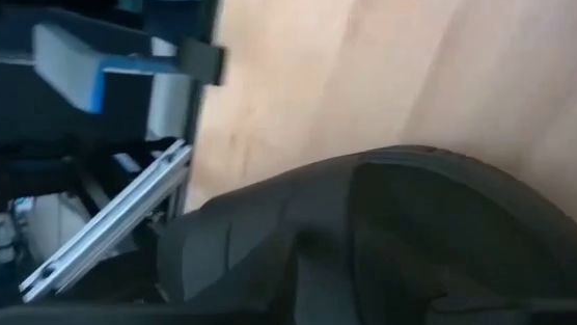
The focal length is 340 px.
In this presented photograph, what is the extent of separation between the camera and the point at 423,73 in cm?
13.8

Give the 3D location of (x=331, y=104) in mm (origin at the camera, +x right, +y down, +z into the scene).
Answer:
(22, -29, 171)

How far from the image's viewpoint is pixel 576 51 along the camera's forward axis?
0.104 m

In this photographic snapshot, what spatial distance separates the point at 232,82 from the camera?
0.223 meters

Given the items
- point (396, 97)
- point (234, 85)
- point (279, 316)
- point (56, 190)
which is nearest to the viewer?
point (279, 316)

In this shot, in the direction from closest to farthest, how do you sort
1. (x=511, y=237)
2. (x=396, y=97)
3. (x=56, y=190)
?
1. (x=511, y=237)
2. (x=396, y=97)
3. (x=56, y=190)

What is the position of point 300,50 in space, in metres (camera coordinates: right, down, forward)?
(0.007, -0.060, 0.181)

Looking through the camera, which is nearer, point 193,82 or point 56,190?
point 193,82

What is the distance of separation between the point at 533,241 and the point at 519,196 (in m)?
0.014

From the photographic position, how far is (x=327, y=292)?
0.092m

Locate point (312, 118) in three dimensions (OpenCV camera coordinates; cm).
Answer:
(1.3, -2.3, 18.1)

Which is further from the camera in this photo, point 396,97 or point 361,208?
point 396,97

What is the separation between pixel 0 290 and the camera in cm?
25.3

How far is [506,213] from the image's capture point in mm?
96

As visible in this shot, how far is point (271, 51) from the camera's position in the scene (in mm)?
196

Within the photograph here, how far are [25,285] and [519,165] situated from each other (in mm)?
321

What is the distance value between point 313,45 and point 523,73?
96mm

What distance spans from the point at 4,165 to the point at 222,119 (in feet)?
1.176

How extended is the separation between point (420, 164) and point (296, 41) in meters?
0.105

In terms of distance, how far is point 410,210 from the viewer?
0.104 metres

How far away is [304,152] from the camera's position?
0.187 meters

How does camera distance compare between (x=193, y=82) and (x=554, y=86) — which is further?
(x=193, y=82)
